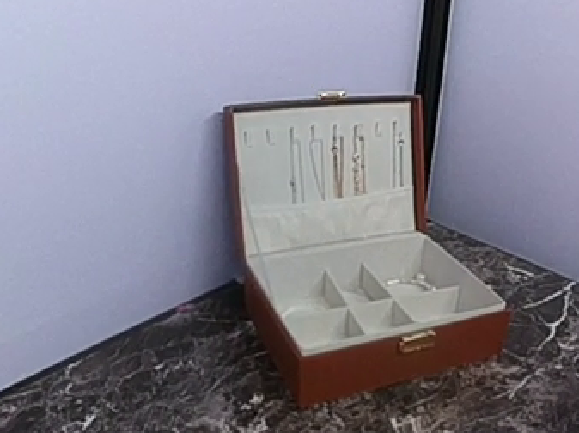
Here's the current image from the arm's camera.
front-most of the point at (461, 16), the point at (225, 332) = The point at (225, 332)
viewer distance to the point at (110, 232) = 24 inches
3D dist the point at (294, 30) to the point at (48, 255) = 15 inches
the point at (48, 255) observed depth = 22 inches
depth reading for the point at (569, 212) = 31 inches
camera range to the point at (231, 243) = 28 inches
the point at (294, 30) camera depth = 27 inches
3D dist the point at (231, 243) to the point at (569, 212) = 19 inches
